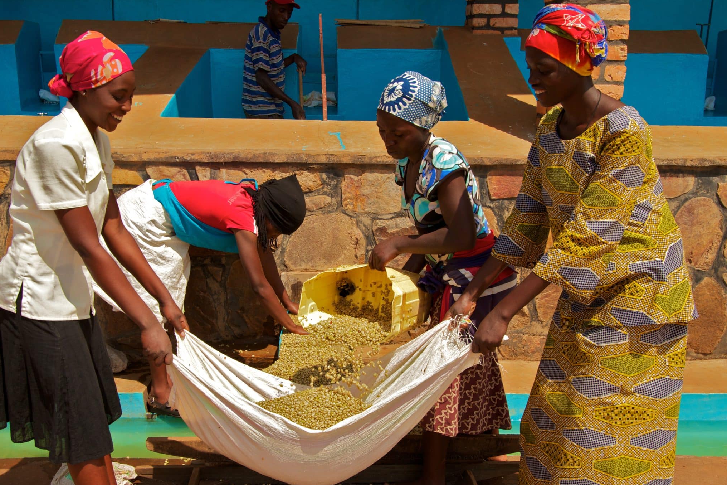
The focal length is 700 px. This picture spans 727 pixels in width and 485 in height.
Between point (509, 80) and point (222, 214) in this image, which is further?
point (509, 80)

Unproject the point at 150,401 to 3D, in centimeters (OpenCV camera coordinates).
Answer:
(-100, 74, 327)

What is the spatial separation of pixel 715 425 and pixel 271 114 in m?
3.53

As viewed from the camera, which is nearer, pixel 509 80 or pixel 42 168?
pixel 42 168

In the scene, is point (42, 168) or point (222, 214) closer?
point (42, 168)

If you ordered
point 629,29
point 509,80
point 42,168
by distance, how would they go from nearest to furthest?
1. point 42,168
2. point 509,80
3. point 629,29

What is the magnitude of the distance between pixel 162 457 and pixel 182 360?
945 mm

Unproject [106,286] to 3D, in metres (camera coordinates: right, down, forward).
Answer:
(-0.70, 0.12, 1.91)

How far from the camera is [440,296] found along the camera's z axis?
256 centimetres

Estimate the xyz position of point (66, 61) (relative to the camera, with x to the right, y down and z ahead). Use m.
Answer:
(-0.80, -0.49, 1.88)

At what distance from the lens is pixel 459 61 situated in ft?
16.3

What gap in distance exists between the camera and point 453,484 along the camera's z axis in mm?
2546

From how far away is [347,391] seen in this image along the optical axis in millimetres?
2429

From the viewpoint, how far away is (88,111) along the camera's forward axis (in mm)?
1934

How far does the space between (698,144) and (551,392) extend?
7.28 feet

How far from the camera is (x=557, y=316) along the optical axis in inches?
82.8

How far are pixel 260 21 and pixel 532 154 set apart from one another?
11.3ft

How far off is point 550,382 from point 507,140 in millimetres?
1906

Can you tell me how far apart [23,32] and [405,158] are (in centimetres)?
494

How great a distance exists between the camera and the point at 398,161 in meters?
2.77

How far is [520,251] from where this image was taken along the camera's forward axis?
2.22 m

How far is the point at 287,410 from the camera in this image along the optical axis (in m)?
2.33

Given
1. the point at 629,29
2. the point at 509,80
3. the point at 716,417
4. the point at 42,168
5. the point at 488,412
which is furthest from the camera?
the point at 629,29
